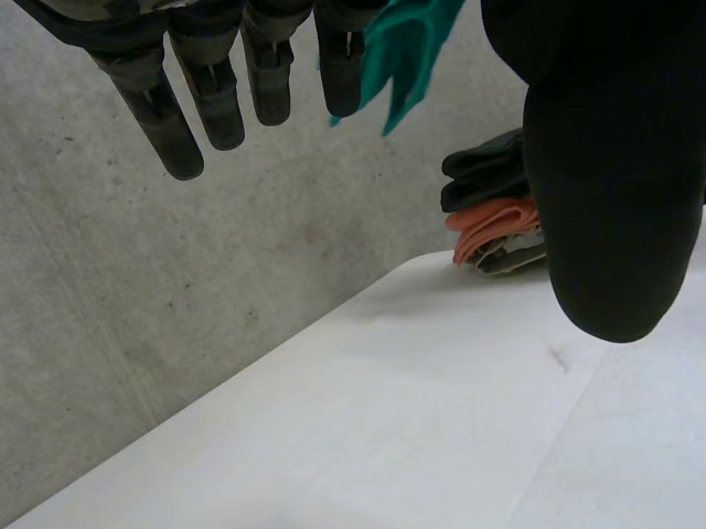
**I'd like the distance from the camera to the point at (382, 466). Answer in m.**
0.347 m

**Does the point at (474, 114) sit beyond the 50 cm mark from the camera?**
yep

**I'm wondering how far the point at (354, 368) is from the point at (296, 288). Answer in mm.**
307 mm

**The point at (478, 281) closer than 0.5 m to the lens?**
nope

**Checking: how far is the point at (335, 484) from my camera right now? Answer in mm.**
348 mm

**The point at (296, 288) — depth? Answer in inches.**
32.3 in

